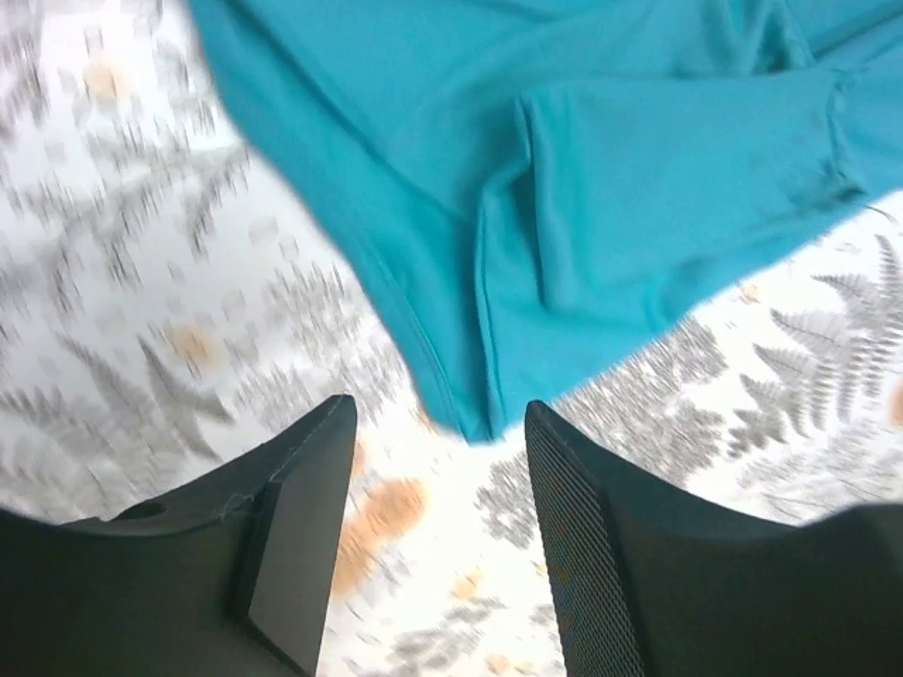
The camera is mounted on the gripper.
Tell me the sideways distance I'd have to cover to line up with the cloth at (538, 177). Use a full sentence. To line the gripper up with the cloth at (538, 177), it needs to move 1.5 inches to the right.
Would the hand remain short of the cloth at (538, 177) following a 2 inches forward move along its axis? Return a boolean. True
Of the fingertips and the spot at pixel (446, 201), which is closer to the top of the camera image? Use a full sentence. The spot at pixel (446, 201) is closer to the top edge than the fingertips.
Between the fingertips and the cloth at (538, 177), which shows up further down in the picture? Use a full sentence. The fingertips are further down in the picture.
